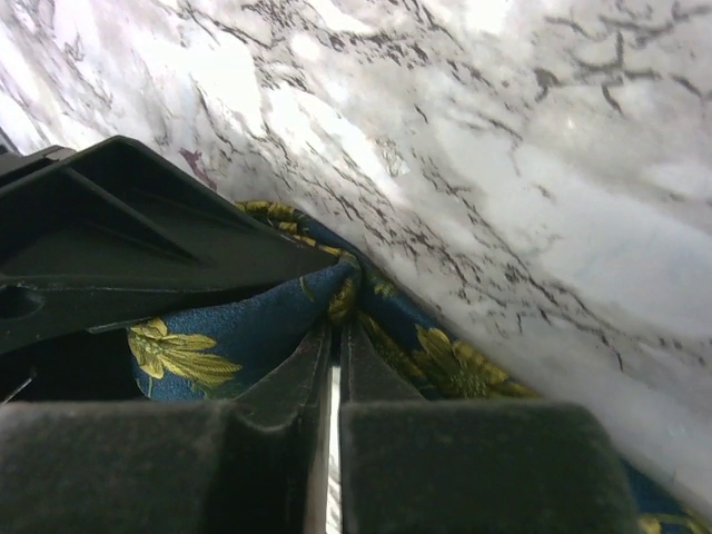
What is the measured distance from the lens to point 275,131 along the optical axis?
143mm

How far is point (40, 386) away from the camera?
116 mm

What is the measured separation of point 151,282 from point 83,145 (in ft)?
0.747

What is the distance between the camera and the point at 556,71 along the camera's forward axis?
0.079m

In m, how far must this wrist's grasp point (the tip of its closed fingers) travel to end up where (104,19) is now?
0.174

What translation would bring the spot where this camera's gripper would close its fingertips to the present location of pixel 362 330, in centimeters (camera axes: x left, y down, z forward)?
(-0.7, -0.2, -2.2)

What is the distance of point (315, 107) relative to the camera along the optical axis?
12.5 centimetres

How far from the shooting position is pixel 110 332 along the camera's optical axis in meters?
0.125

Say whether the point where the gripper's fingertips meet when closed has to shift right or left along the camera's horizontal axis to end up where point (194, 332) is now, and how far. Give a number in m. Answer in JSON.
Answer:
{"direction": "left", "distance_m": 0.039}

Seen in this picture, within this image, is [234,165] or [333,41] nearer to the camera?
[333,41]

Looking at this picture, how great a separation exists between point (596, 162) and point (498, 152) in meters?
0.020

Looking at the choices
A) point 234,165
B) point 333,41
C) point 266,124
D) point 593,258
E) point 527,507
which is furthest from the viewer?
point 234,165

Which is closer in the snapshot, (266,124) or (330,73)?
(330,73)

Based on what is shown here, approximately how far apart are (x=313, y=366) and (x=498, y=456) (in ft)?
0.235

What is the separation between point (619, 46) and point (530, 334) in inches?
2.57

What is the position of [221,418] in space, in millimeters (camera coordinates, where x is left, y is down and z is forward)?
(12, 13, 38)

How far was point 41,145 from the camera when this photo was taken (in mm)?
366

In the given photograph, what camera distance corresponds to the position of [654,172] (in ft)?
0.249

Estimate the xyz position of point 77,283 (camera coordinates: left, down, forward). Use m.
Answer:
(0.071, 0.003, 0.108)

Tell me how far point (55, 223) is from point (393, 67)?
0.104m

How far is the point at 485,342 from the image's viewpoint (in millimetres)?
121

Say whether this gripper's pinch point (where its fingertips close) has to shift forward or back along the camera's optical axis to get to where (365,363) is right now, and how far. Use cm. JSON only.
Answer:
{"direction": "back", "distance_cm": 4.9}

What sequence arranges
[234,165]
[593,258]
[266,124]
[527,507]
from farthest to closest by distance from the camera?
[234,165] > [266,124] > [593,258] > [527,507]

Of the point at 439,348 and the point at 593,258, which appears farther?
the point at 439,348

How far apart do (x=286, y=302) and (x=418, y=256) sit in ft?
0.131

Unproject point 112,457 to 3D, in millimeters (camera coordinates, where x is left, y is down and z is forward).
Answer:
(18, 14, 32)

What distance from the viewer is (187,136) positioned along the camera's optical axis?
0.185m
